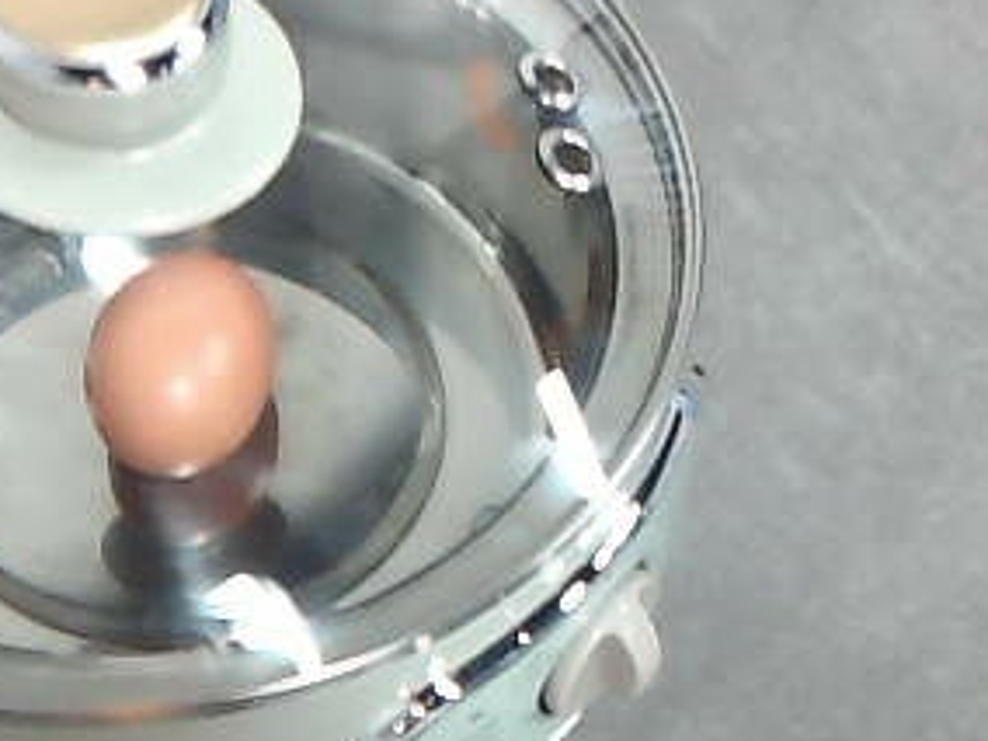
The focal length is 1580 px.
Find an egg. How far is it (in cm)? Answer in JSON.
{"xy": [182, 349], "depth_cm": 36.4}
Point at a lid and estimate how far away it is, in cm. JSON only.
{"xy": [12, 43], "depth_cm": 27.8}
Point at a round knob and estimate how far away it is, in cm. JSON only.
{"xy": [99, 1], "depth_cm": 28.4}
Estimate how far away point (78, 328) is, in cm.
43.6
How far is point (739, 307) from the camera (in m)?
0.513
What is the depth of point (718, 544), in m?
0.473
